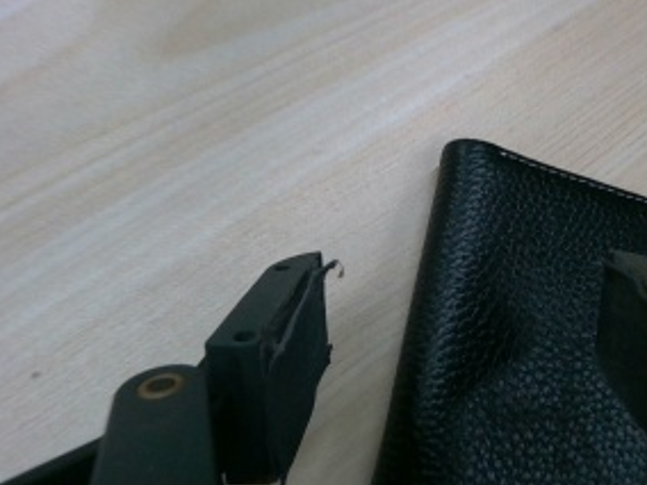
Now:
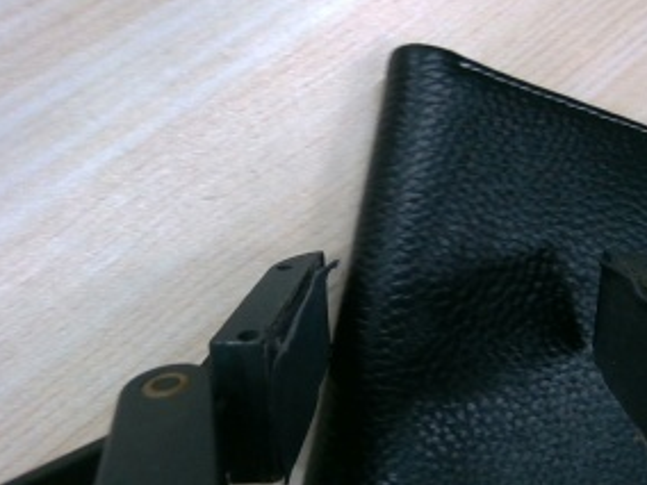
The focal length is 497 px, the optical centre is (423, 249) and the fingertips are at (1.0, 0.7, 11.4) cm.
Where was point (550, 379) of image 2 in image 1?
[587, 416]
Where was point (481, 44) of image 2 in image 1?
[516, 140]
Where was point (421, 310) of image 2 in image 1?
[471, 348]
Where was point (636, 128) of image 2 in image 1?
out of view
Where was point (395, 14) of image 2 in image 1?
[446, 119]
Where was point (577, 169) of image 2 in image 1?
[600, 235]
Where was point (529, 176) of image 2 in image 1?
[559, 240]
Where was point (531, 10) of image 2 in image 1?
[556, 114]
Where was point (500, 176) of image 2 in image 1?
[534, 240]
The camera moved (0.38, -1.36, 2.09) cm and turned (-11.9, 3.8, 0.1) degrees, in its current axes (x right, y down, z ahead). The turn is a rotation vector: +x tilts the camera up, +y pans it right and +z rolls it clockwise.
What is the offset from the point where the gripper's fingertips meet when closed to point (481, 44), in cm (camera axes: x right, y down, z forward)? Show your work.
Match in image 1: (516, 140)
Lens distortion: small
Corrected for the turn = (516, 140) rotated by (11.9, -3.8, -0.1) degrees = (487, 27)
Disparity in y = 27 - 44 = -17 px
Pixels from centre = 27 - 249 = -222 px
Depth = (focal length × move down - pixels from centre × move ahead) / disparity = (497 × (-1.36) - (-222) × 2.09) / (-17) = (-675.92 - (-463.98)) / (-17) = -211.94 / (-17) = 12.5 cm
Right of the camera = (x - centre x) × depth / focal length = (481 - 423) × 12.5 / 497 = 1.5 cm
Down from the camera = (y - centre y) × depth / focal length = (44 - 249) × 12.5 / 497 = -5.2 cm
From the fingertips = (right, down, depth) - fingertips = (1.5, -5.2, 12.5) - (1.0, 0.7, 11.4) = (0.5, -5.9, 1.1) cm
Between the fingers? no
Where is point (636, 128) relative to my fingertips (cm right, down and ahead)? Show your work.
Match in image 1: out of view, so can't triangulate
Depth by eye ≈ 13.1 cm
Right of the camera = (x - centre x) × depth / focal length = (636 - 423) × 13.1 / 497 = 5.6 cm
Down from the camera = (y - centre y) × depth / focal length = (128 - 249) × 13.1 / 497 = -3.2 cm
From the fingertips = (right, down, depth) - fingertips = (5.6, -3.2, 13.1) - (1.0, 0.7, 11.4) = (4.6, -3.9, 1.7) cm
Between the fingers? no
